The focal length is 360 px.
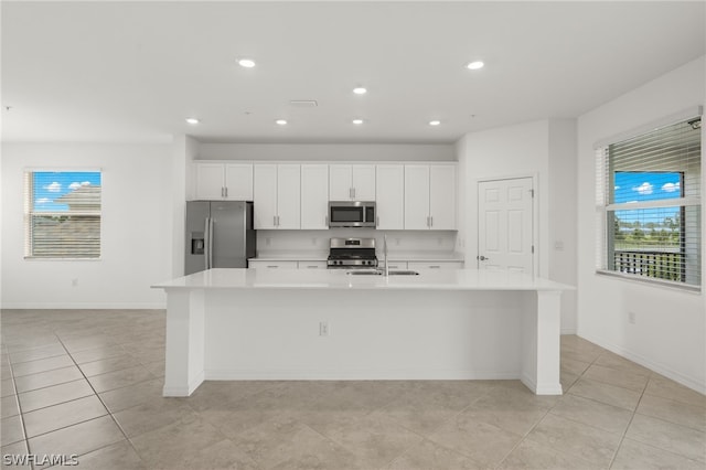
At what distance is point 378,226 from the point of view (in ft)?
18.1

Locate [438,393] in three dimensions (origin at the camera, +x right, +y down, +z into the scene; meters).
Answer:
(0.64, 1.19, 2.75)

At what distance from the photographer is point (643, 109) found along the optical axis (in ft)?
11.2

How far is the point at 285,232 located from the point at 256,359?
2.98 meters

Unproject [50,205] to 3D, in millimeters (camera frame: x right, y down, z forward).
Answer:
(-4897, -473, 5895)

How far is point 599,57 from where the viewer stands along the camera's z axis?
2871mm

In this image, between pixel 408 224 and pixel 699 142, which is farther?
pixel 408 224

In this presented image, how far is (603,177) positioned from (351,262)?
3.25 metres

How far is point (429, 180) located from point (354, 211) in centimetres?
123

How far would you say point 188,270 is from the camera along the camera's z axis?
16.9 feet

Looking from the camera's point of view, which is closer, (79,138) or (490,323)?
(490,323)

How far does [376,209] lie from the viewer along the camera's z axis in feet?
18.0

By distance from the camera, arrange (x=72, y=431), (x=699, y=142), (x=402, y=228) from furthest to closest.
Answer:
(x=402, y=228) → (x=699, y=142) → (x=72, y=431)

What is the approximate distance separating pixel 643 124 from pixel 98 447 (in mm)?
4904

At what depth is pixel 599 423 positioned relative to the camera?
2320mm

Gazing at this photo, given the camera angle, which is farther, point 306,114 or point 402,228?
point 402,228

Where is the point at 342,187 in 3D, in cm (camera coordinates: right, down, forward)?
(-16, -72, 549)

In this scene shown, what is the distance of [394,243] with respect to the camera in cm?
581

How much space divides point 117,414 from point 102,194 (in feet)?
15.1

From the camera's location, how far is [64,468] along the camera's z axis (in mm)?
1871

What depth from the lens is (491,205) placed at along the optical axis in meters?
4.91

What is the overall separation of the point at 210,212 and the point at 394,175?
8.92ft

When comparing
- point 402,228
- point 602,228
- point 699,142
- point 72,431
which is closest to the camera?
point 72,431
